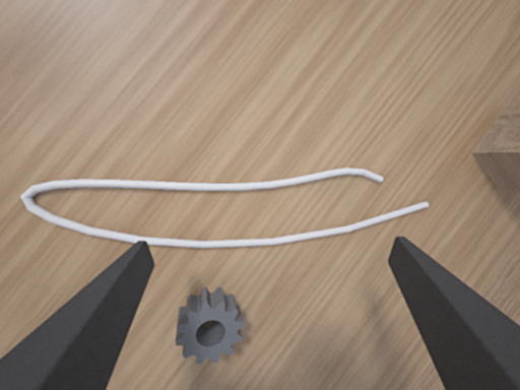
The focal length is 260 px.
Operator: What is the Euclidean distance from the gripper fingertips to the gear?
a. 6 centimetres b. 8 centimetres c. 4 centimetres d. 3 centimetres
Robot: b
Operator: how far is point (x=232, y=239) off the gripper centerline, left or right?
a. 2 centimetres to the left b. 2 centimetres to the right
Robot: a
Operator: How much approach distance remains between the fingertips and point (x=335, y=115)?
a. 6 centimetres b. 12 centimetres c. 9 centimetres d. 17 centimetres
Robot: c
Operator: How much more forward travel do the fingers need to be level with point (x=383, y=309)?
a. 2 centimetres b. 4 centimetres
Robot: b
Operator: sideways move needed to align with point (x=335, y=115)?
a. 4 centimetres to the left b. 4 centimetres to the right
Robot: b
Operator: How far ahead of your fingertips is point (x=232, y=239), counting only the way the gripper faces?
a. 2 centimetres b. 4 centimetres
Robot: b
Operator: L/R offset to point (x=383, y=309) from the tips?
a. 9 centimetres to the right b. 9 centimetres to the left
Robot: a
